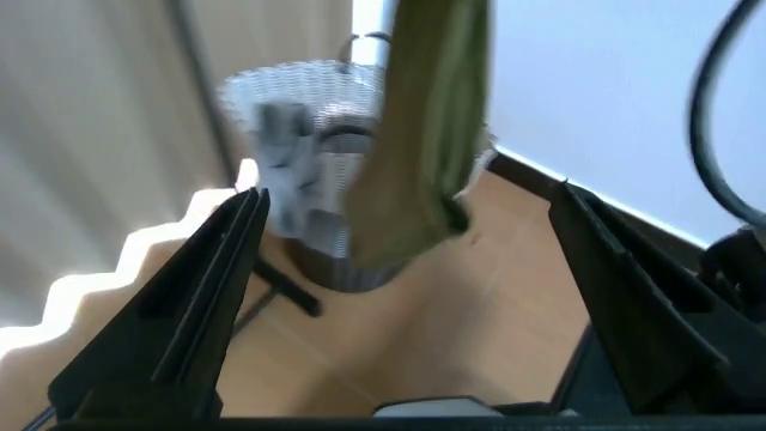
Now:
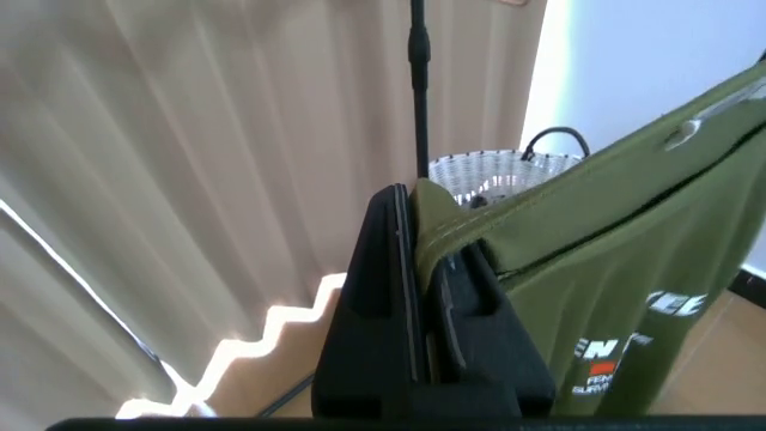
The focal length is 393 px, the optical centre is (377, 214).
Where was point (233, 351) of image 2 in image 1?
[11, 340]
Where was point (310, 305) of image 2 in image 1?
[113, 270]
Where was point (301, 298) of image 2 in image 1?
[103, 262]
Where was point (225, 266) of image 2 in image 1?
out of view
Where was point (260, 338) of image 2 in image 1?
[40, 320]
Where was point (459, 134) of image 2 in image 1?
[275, 51]
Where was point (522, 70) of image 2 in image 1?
out of view
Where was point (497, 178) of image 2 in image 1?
[314, 96]
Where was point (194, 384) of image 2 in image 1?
out of view
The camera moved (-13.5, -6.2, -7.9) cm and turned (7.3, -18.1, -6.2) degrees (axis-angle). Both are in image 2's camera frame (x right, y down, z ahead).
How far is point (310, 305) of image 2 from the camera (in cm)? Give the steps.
Match in image 1: (113, 270)
Lens distortion: small
With the camera's turn undone = (113, 270) rotated by (-7.3, 18.1, 6.2) degrees = (256, 291)
Parallax in x = 256 - 310 = -54 px
Pixels from centre = 256 - 377 = -121 px
Depth = (focal length * move right - pixels from centre * move ahead) / parallax = (393 * (-13.5) - (-121) * (-7.9)) / (-54) = (-5305.5 - 955.9) / (-54) = -6261.4 / (-54) = 116.0 cm
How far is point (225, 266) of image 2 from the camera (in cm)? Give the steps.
Match in image 1: out of view, so can't triangulate
Estimated depth: about 91.6 cm
